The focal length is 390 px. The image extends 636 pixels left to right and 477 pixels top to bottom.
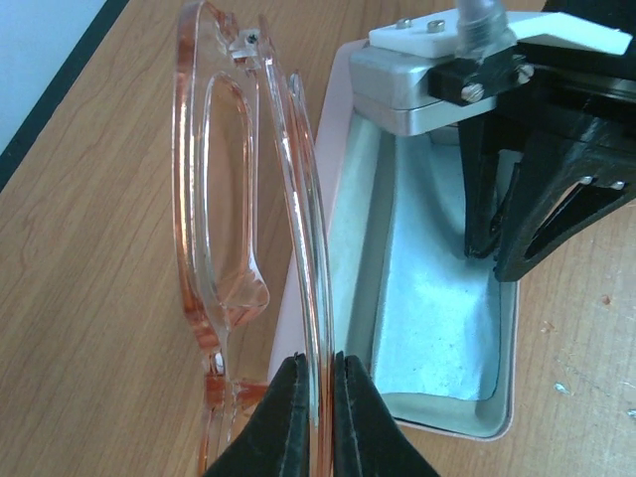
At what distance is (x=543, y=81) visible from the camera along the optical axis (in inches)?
5.64

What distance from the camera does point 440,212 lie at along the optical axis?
0.218 metres

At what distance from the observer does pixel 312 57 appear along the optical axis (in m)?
0.260

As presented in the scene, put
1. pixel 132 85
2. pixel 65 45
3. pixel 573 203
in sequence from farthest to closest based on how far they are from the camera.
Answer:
pixel 65 45
pixel 132 85
pixel 573 203

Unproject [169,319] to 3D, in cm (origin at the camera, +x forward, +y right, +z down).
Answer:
(21.3, -8.0, 4.4)

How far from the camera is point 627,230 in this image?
0.218 meters

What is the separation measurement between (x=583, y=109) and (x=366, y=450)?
0.466 feet

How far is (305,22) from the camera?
0.880 feet

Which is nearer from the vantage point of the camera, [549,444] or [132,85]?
[549,444]

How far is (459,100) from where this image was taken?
4.47 inches

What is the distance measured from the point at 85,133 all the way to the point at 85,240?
2.91 inches

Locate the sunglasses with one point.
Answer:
[227, 199]

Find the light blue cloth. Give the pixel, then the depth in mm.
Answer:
(437,309), 204 mm

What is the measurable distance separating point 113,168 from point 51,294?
8.3cm

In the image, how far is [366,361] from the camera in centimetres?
19.7

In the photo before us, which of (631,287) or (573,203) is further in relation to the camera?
(631,287)

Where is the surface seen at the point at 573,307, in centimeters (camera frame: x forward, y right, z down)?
(20.7, 13.9, 3.6)

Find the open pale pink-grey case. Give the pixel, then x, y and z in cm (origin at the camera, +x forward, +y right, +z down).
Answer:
(452, 426), at (18.5, 6.6, 9.0)

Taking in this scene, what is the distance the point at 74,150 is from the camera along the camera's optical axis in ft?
0.807

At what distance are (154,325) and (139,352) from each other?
16mm
